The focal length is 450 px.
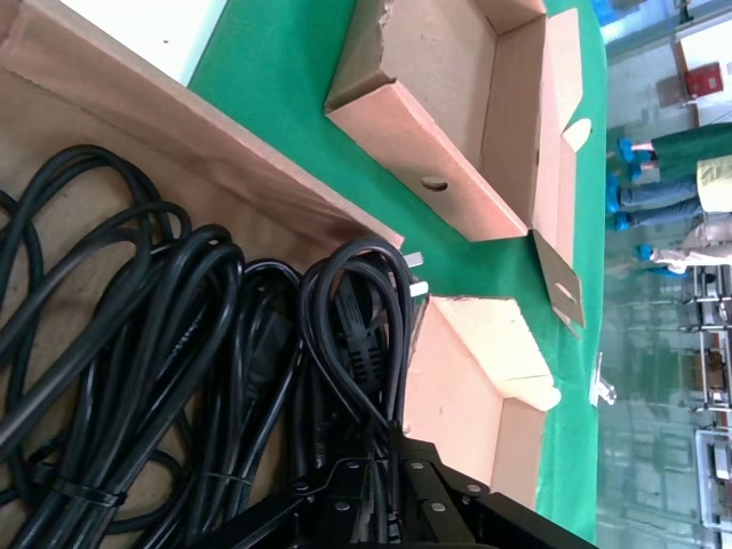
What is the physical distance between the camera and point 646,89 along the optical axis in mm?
4038

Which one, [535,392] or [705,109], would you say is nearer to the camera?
[535,392]

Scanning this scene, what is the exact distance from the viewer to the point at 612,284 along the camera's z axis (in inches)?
112.19

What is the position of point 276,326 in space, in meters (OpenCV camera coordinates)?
(-0.041, 0.023, 0.202)

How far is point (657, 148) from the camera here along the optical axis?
322.1 centimetres

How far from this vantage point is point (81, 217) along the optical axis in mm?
171

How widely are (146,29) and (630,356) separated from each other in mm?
3382

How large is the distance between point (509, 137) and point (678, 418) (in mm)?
4212

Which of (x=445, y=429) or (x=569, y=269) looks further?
(x=569, y=269)

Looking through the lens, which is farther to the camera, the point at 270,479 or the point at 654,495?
the point at 654,495

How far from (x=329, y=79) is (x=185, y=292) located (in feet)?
0.587

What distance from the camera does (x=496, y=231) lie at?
34.9cm

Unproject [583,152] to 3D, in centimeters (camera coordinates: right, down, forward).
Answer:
(30.3, -17.4, 62.6)

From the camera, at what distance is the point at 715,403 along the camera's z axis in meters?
3.791

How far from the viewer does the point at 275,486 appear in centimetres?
20.5

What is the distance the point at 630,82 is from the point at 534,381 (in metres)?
4.365

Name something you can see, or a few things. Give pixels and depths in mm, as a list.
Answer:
- carton wall (173, 126): 168 mm
- empty box (458, 97): 387 mm

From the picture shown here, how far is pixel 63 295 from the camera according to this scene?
163 millimetres
